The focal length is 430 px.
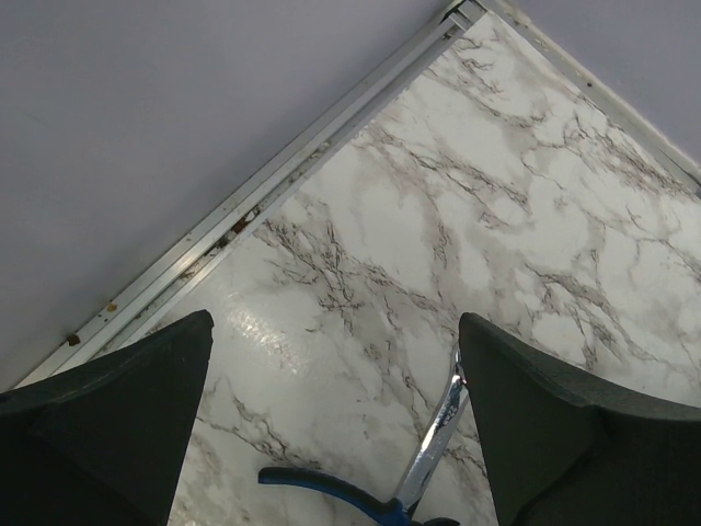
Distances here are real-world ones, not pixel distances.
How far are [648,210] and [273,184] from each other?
39.5 cm

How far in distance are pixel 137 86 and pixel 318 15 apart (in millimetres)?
151

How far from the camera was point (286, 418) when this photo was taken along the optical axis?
32.4cm

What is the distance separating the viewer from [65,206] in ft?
0.749

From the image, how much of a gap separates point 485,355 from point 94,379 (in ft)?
0.312

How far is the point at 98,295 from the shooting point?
322mm

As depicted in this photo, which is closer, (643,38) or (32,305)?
(32,305)

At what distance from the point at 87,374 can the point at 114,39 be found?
0.526 ft

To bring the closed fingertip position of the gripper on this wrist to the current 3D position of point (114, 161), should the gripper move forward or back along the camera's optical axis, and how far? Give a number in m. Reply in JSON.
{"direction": "forward", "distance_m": 0.086}

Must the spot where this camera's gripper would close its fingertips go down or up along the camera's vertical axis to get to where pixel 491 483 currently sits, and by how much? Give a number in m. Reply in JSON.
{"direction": "down", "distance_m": 0.040}

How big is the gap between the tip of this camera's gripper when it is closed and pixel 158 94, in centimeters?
16.9

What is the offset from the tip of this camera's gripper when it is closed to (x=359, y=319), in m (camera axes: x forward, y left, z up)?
(0.207, -0.011, -0.023)

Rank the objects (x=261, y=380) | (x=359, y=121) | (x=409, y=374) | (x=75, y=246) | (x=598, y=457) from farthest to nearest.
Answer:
(x=359, y=121) > (x=409, y=374) > (x=261, y=380) > (x=75, y=246) > (x=598, y=457)

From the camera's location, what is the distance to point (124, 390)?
3.64 inches

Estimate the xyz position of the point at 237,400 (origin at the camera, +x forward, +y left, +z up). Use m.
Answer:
(0.320, 0.088, -0.099)

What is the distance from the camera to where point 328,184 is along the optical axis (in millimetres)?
380

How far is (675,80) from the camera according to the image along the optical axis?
1.473ft

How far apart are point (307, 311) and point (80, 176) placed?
0.603 feet

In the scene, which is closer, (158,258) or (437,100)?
(158,258)

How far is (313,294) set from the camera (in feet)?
1.157

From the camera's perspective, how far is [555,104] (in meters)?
0.463

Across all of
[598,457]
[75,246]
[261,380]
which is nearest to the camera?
[598,457]

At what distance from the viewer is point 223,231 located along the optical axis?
36.4 cm

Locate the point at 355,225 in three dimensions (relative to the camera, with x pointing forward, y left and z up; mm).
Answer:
(376, -1, 38)

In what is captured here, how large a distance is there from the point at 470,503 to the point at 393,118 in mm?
343

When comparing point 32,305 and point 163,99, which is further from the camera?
point 32,305

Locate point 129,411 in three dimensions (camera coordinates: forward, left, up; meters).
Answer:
(0.094, 0.050, -0.032)
